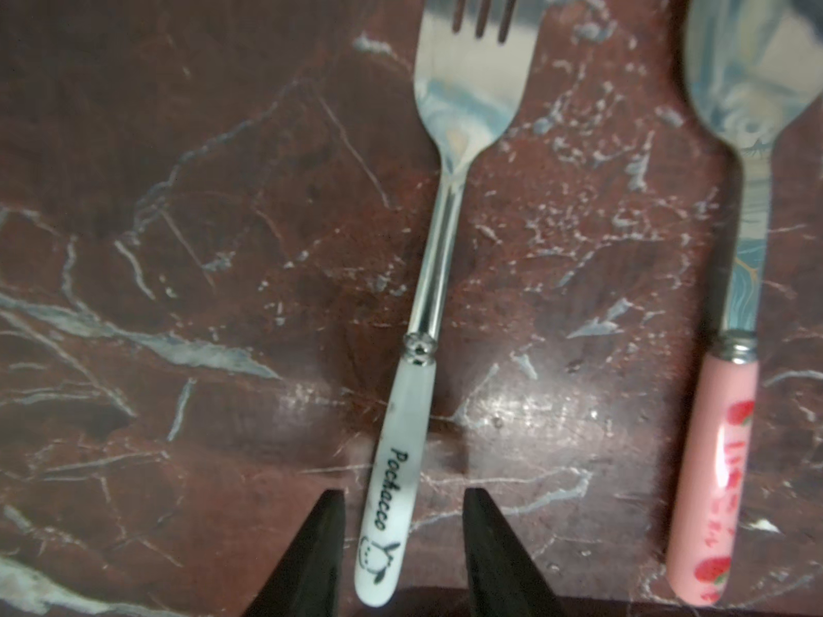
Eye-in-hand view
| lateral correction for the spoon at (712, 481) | Right. |
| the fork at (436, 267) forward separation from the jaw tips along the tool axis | 0.016 m. |
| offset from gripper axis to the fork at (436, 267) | 0.008 m right and 0.058 m up. |
